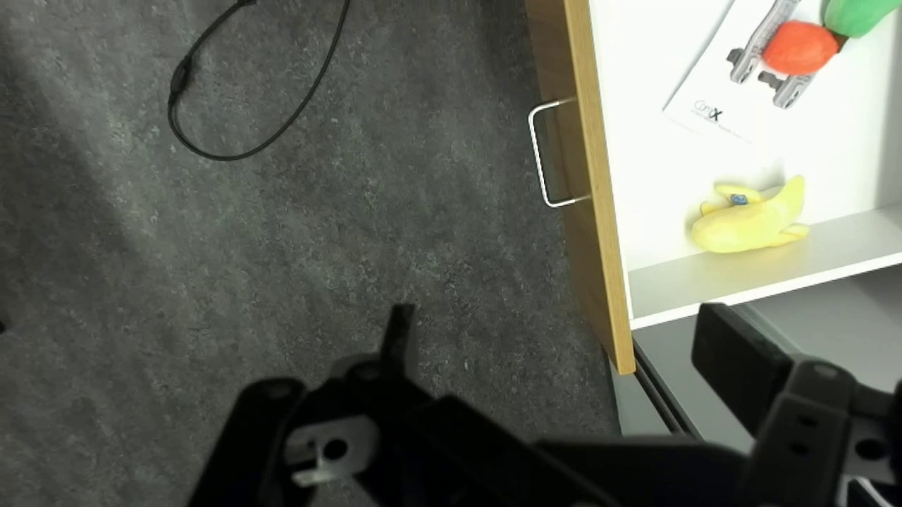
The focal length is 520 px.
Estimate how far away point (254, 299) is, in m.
1.50
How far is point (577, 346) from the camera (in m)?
1.63
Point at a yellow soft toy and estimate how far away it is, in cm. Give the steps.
Pixel: (750, 221)
Edges: (744, 186), (751, 250)
Span in the image = √((751 − 744)² + (250 − 186)²) = 64 px
Actual span ≈ 7.2 cm
Distance = focal length × actual span ÷ span in the image = 520 × 7.2 ÷ 64 = 58.5 cm
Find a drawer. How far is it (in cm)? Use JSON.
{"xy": [600, 190], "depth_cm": 44.6}
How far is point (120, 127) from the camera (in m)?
1.26
